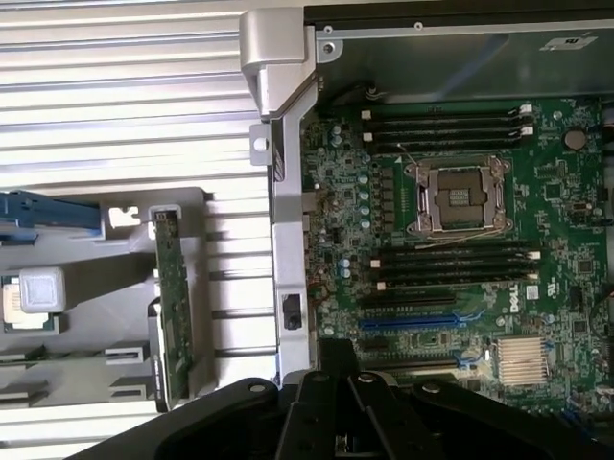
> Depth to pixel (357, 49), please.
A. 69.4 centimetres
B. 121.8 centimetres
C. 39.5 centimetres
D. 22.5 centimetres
D
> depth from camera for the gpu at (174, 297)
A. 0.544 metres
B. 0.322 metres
B
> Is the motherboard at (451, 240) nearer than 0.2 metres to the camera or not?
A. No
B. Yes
A
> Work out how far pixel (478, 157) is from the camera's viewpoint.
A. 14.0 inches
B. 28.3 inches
A
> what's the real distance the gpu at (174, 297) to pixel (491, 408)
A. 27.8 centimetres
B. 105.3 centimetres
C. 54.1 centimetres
A
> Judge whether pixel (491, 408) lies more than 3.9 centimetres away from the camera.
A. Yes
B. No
A
